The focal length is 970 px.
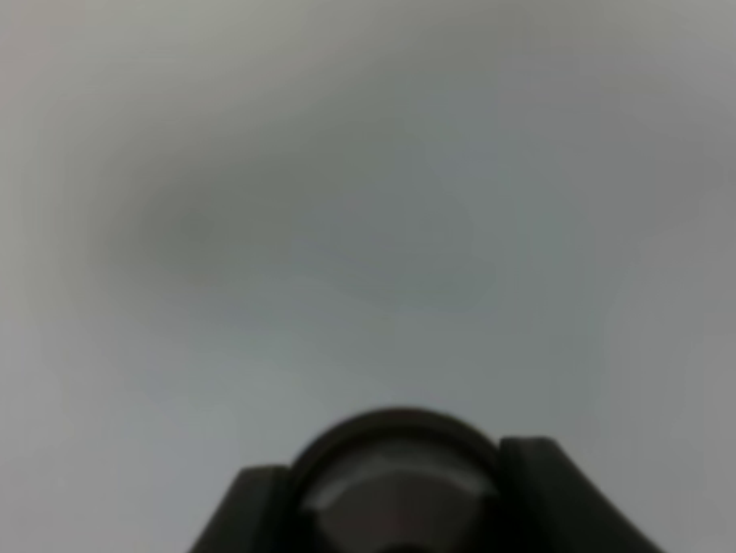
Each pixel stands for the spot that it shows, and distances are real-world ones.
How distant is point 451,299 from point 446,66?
5.1 centimetres

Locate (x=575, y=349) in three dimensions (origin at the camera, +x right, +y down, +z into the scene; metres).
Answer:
(0.044, 0.015, 0.203)

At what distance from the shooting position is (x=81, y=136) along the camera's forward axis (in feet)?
0.708

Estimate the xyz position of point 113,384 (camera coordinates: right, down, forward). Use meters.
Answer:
(-0.054, 0.023, 0.205)

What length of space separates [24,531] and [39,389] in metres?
0.029

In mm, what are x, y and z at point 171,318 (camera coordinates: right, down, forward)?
(-42, 9, 208)

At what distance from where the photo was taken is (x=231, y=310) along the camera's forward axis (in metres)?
0.208

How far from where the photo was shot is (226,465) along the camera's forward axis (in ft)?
0.662

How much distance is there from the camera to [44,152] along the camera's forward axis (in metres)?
0.216

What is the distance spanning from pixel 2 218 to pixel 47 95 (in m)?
0.029

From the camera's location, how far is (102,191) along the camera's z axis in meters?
0.213

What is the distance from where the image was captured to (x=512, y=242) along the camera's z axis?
0.683ft

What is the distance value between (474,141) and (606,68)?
3.3cm

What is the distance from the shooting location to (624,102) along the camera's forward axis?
212 millimetres

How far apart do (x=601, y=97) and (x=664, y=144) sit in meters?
0.017

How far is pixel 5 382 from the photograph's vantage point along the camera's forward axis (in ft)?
0.678

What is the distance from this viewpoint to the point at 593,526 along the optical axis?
0.310 ft
